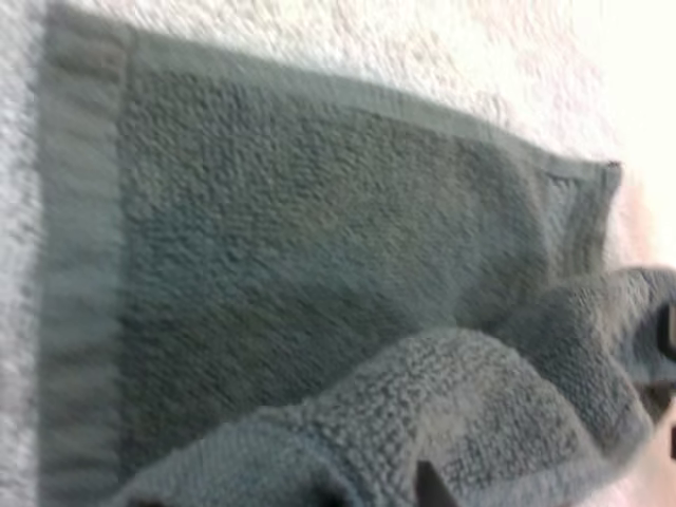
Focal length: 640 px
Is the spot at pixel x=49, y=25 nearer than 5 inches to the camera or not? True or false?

True

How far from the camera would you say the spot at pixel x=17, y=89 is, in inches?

3.5

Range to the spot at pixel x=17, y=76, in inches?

3.5

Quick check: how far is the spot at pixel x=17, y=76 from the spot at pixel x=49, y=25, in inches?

0.4

